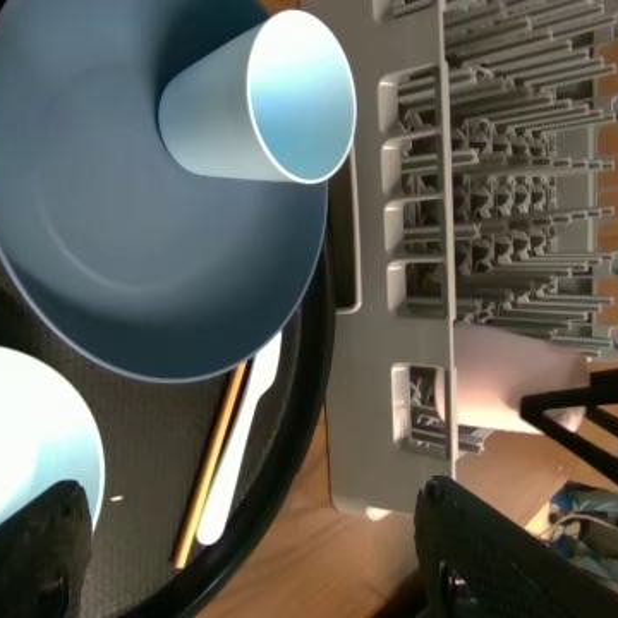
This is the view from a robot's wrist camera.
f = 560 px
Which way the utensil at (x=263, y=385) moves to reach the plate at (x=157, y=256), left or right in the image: left.
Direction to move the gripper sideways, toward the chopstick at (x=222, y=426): left.
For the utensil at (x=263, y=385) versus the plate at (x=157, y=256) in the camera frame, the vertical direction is down.
